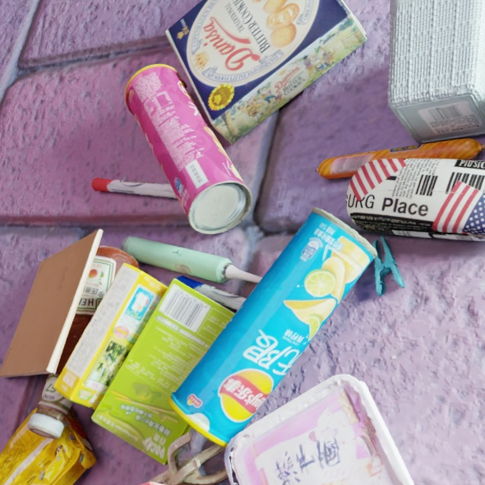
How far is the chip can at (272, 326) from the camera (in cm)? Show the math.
Edge pixels: (349, 226), (194, 429)
Physical size parallel to the image plane ≈ 22.1 cm
Size in the image = √((349 − 194)² + (429 − 226)²) = 255 px
Focal length ≈ 750 px
Distance = focal length × physical size ÷ size in the image = 750 × 22.1 ÷ 255 = 65.0 cm
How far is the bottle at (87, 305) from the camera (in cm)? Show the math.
Edge pixels: (120, 249), (38, 435)
Physical size parallel to the image plane ≈ 20.9 cm
Size in the image = √((120 − 38)² + (435 − 249)²) = 203 px
Distance = focal length × physical size ÷ size in the image = 750 × 20.9 ÷ 203 = 77.2 cm
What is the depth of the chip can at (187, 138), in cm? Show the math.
Edge pixels: (144, 67), (231, 228)
Physical size parallel to the image plane ≈ 19.8 cm
Size in the image = √((231 − 144)² + (228 − 67)²) = 183 px
Distance = focal length × physical size ÷ size in the image = 750 × 19.8 ÷ 183 = 81.1 cm
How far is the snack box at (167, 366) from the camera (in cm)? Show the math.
Edge pixels: (213, 300), (129, 443)
Physical size parallel to the image plane ≈ 15.7 cm
Size in the image = √((213 − 129)² + (443 − 300)²) = 166 px
Distance = focal length × physical size ÷ size in the image = 750 × 15.7 ÷ 166 = 70.9 cm
